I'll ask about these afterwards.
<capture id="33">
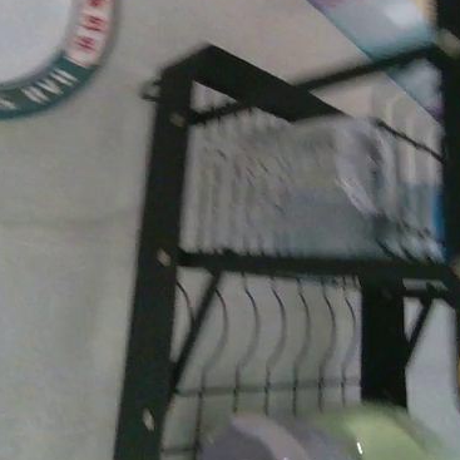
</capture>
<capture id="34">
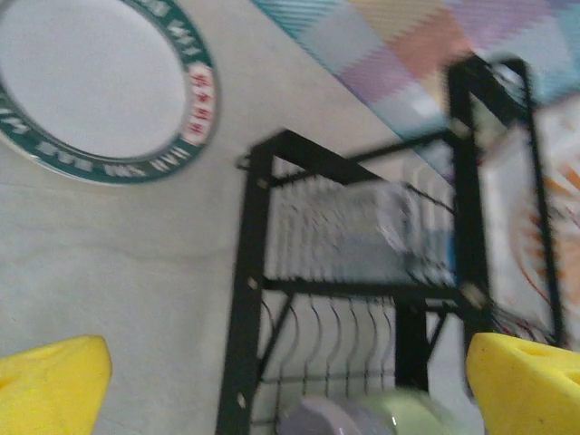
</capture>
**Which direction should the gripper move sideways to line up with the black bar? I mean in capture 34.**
Right

